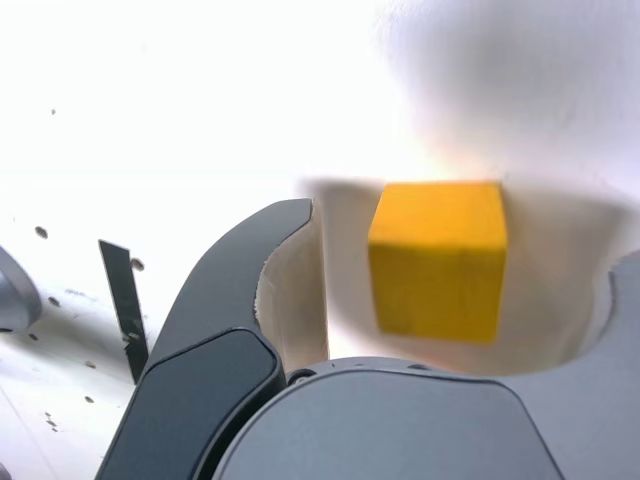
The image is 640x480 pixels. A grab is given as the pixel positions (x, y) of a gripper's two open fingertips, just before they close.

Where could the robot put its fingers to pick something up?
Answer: [[354, 240], [529, 247]]

